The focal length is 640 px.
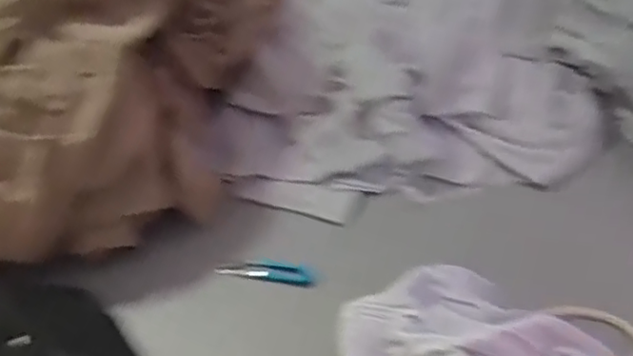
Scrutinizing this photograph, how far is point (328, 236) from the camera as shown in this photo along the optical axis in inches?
28.48

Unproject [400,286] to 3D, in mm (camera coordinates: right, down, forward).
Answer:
(74, 96, 564)

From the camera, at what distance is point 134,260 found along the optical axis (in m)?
0.695

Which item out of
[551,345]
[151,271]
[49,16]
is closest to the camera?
[551,345]

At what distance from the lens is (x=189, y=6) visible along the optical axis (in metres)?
0.719

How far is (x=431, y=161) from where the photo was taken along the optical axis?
72.0 cm

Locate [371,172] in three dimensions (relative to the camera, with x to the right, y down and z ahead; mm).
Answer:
(63, -6, 733)

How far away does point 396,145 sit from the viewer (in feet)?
2.339

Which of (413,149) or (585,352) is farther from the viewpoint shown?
(413,149)

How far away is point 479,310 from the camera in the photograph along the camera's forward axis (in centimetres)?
56.6

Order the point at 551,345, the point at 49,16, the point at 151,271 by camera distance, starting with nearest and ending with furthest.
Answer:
the point at 551,345
the point at 49,16
the point at 151,271

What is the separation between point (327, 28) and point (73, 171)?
0.341 m

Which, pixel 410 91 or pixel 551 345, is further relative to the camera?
pixel 410 91

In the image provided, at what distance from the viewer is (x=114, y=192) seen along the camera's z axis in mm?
653

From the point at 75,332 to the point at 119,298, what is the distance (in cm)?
10.4

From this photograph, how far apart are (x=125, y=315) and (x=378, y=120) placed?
343 millimetres

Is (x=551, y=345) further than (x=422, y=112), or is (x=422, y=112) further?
(x=422, y=112)

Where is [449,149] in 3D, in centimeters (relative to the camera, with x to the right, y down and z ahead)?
(15.2, -3.2, 72.9)

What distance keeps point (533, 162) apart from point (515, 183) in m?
0.033

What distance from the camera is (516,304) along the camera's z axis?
61.8 cm

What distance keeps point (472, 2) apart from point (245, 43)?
0.298 metres

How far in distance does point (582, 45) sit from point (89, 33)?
0.555 metres

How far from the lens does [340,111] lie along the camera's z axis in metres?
0.730
